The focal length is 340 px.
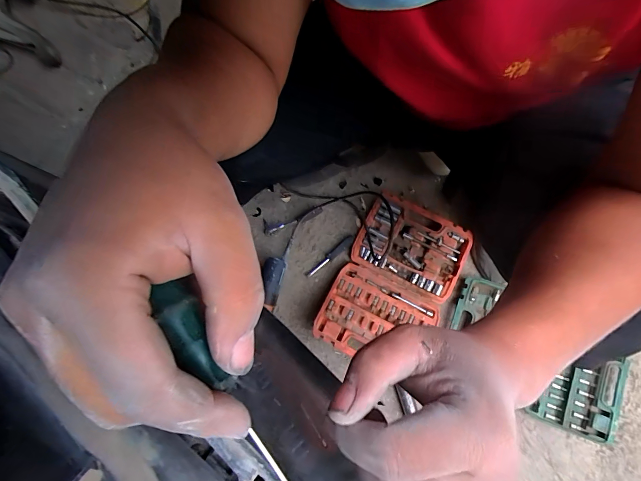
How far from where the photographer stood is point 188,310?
5.90 inches

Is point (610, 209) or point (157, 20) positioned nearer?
point (610, 209)

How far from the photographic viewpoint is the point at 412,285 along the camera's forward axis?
800 millimetres

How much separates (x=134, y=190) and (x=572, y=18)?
0.264 m

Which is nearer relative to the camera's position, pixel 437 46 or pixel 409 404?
pixel 437 46

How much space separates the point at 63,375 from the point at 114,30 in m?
1.149

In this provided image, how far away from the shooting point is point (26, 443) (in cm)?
12.2

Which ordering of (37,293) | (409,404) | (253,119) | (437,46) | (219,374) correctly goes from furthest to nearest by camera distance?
(409,404)
(253,119)
(437,46)
(219,374)
(37,293)

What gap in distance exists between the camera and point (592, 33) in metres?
0.211

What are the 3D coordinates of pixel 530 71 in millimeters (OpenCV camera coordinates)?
(158, -126, 257)

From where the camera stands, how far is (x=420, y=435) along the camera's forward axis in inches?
6.06

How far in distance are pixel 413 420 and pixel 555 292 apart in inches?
6.26

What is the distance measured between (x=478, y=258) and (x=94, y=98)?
1125 mm

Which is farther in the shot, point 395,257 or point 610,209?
point 395,257

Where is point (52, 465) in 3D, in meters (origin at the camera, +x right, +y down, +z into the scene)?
(-0.095, 0.080, 0.121)

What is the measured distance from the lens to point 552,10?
0.208 m

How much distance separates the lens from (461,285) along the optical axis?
0.823 metres

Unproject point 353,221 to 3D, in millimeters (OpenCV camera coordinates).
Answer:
(83, -47, 862)

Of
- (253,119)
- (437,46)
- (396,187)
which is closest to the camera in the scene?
(437,46)

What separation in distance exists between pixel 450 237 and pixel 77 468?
31.82 inches

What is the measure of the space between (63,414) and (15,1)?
130.9 centimetres

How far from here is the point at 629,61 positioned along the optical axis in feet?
0.720

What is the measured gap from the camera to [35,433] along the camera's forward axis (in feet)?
0.413
